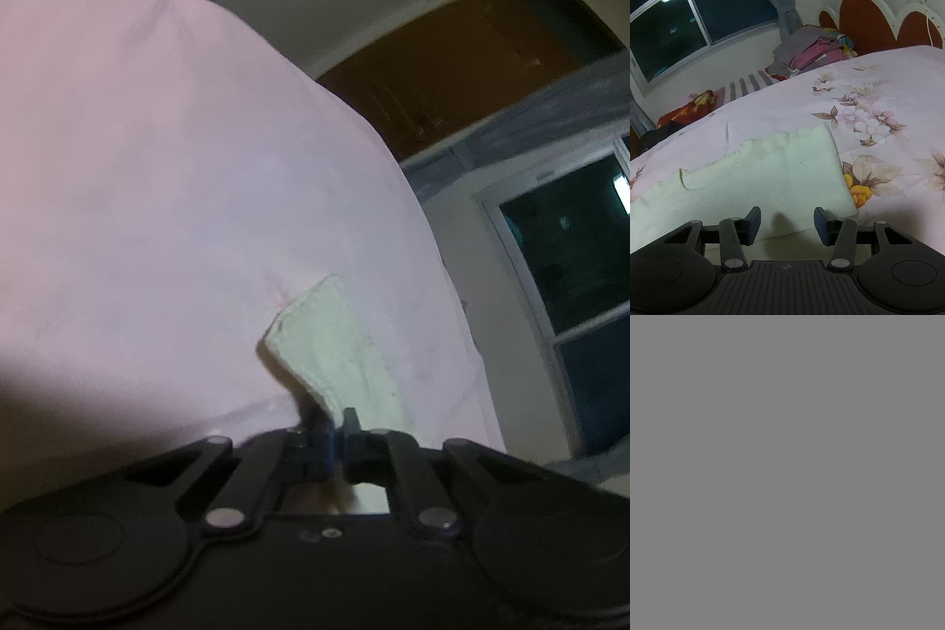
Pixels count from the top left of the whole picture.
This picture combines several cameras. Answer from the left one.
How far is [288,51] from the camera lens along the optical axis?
5.778 feet

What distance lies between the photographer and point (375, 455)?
0.334 ft

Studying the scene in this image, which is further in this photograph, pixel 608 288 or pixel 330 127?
pixel 608 288

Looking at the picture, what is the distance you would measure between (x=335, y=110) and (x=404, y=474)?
33.2cm

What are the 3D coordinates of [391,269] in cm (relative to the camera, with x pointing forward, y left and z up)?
(27.0, -5.8, 3.5)

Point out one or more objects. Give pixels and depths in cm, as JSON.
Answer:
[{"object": "cream cloth", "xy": [337, 349], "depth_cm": 16.0}, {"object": "wooden door", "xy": [439, 88], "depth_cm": 157.9}, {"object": "plain pink bedspread", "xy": [148, 218], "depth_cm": 10.1}]

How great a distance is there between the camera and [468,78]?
4.890 ft

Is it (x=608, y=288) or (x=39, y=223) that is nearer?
(x=39, y=223)

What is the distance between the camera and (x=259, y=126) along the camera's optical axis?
6.88 inches

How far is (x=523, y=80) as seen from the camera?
1.353 m

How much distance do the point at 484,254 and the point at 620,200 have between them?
87.6cm

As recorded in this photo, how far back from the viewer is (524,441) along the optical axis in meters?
1.660

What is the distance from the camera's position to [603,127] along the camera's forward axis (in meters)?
1.222

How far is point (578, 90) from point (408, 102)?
932 mm

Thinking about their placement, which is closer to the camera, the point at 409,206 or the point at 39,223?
the point at 39,223

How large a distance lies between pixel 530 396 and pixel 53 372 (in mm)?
2024

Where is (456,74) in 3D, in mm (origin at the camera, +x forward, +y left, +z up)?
(1518, -740, 1317)

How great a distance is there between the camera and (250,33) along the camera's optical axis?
0.689 ft
